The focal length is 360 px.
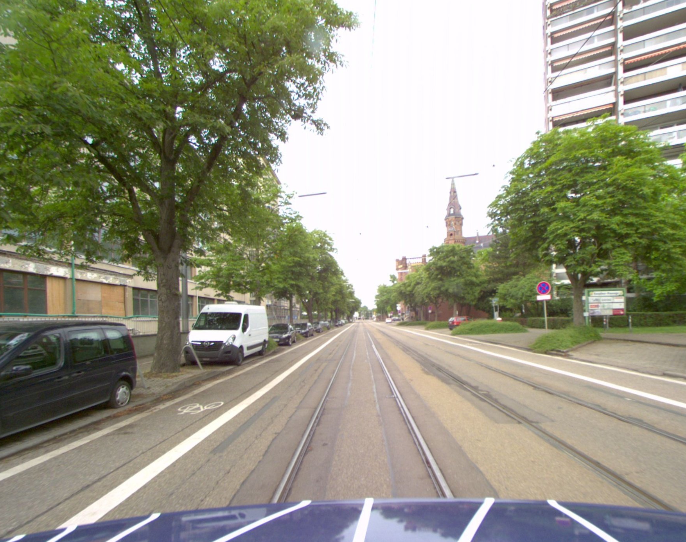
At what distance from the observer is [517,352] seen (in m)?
14.6

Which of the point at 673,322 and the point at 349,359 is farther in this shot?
the point at 673,322

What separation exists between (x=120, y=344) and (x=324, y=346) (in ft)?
48.3

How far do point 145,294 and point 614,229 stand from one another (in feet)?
123

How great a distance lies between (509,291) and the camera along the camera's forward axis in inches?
1395

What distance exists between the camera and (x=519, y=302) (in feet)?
107

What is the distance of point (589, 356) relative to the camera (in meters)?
12.4

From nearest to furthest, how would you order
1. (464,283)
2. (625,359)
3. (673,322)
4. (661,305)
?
(625,359)
(673,322)
(661,305)
(464,283)

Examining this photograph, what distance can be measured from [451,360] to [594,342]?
8732 millimetres

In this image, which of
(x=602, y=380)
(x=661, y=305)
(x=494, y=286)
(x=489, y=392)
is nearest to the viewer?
(x=489, y=392)

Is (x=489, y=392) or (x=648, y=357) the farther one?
(x=648, y=357)

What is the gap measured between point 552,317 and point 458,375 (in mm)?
28148

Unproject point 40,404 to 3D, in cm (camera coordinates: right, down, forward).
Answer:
(-455, 205, 554)

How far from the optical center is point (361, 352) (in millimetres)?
16993

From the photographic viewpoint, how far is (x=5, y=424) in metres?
5.00

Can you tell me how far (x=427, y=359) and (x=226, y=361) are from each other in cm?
752

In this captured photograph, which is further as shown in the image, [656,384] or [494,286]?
[494,286]

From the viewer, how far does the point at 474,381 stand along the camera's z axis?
853 cm

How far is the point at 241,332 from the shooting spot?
1406 cm

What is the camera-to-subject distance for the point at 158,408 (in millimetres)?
7776

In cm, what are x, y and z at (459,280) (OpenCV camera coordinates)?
(1333, 122, 3951)

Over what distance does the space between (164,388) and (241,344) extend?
15.1ft

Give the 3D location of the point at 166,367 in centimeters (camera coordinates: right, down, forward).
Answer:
(-505, 283, 1045)
